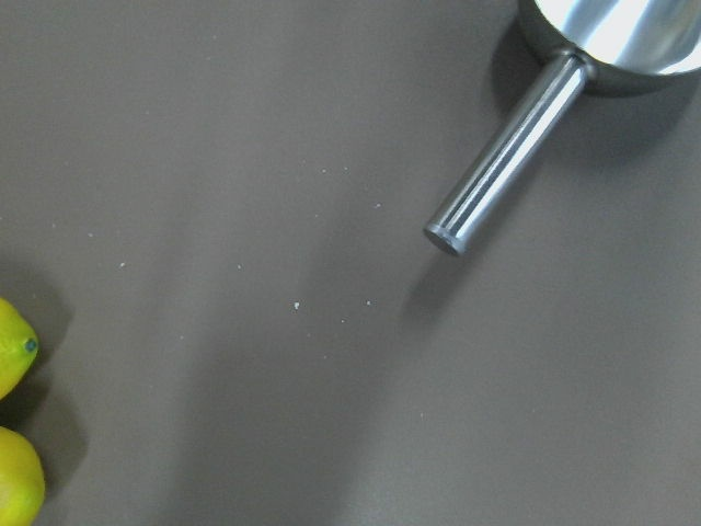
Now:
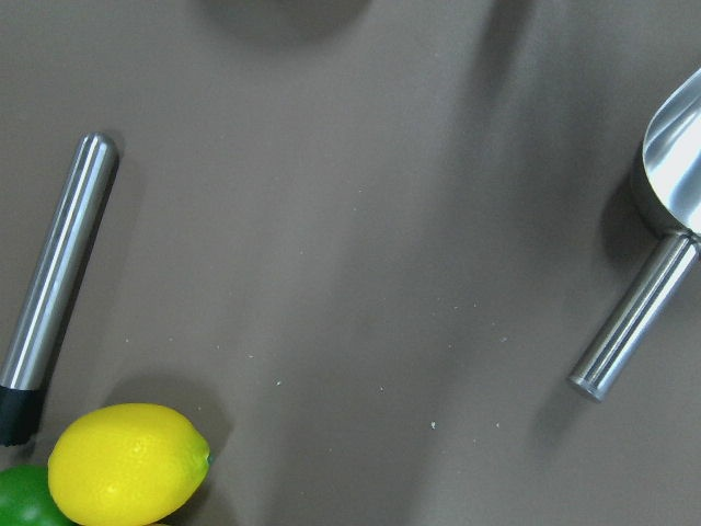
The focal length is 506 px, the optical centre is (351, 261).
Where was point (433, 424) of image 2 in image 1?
[296, 304]
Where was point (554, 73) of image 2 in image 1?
out of view
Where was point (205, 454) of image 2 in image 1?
[23, 339]
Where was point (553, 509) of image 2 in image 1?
[428, 393]
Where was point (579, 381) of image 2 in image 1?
[436, 230]
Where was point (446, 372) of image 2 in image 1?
[312, 245]
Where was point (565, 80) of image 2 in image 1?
out of view
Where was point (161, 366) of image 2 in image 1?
out of view
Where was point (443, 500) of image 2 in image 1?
[307, 387]
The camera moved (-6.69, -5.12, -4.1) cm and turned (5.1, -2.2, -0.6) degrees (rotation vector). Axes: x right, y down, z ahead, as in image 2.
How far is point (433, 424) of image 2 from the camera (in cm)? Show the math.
In image 1: (296, 304)
Lens distortion: small
Without the rotation = (296, 304) rotated by (-5.1, 2.2, 0.6) degrees = (314, 349)
Parallax in x = 314 - 433 = -119 px
Pixels from centre = 314 - 351 = -37 px
Depth = (focal length · move right - pixels from centre · move ahead) / parallax = (506 · (-6.69) - (-37) · (-4.1)) / (-119) = (-3385.14 - 151.7) / (-119) = -3536.84 / (-119) = 29.7 cm
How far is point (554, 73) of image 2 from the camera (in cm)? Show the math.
In image 1: out of view, so can't triangulate
Depth ≈ 31.5 cm
